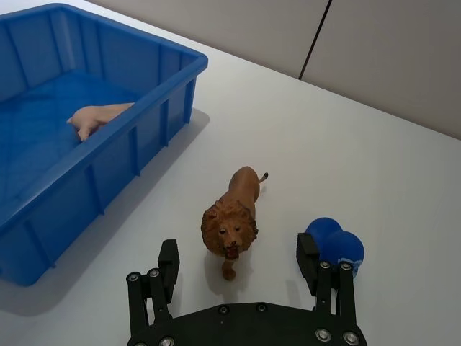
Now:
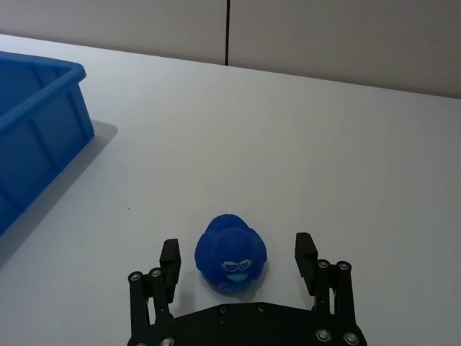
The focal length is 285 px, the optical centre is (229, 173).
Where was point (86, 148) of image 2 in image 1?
[183, 129]
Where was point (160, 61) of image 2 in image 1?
[240, 62]
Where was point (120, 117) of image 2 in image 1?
[210, 108]
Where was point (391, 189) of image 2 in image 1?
[455, 227]
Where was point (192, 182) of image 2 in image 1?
[281, 182]
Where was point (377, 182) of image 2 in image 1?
[442, 218]
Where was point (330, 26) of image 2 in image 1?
[410, 67]
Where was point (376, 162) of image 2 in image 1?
[440, 200]
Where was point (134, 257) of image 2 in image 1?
hidden
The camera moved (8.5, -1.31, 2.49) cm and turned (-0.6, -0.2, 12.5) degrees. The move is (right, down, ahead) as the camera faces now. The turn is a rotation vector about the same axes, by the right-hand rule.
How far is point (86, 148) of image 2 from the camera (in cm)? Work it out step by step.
Match in image 1: (183, 129)
Lens distortion: small
With the camera's turn undone = (183, 129) rotated by (0.6, 0.2, -12.5) degrees = (175, 137)
Disparity in x = 175 - 86 = 89 px
Pixels from centre = 175 - 229 = -54 px
Depth = (focal length * move right - pixels from centre * move ahead) / disparity = (285 * 8.5 - (-54) * 2.49) / 89 = (2422.5 - (-134.46)) / 89 = 2556.96 / 89 = 28.7 cm
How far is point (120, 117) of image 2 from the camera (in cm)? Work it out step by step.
Match in image 1: (210, 108)
Lens distortion: small
With the camera's turn undone = (210, 108) rotated by (0.6, 0.2, -12.5) degrees = (197, 110)
Disparity in x = 197 - 120 = 77 px
Pixels from centre = 197 - 229 = -32 px
Depth = (focal length * move right - pixels from centre * move ahead) / disparity = (285 * 8.5 - (-32) * 2.49) / 77 = (2422.5 - (-79.68)) / 77 = 2502.18 / 77 = 32.5 cm
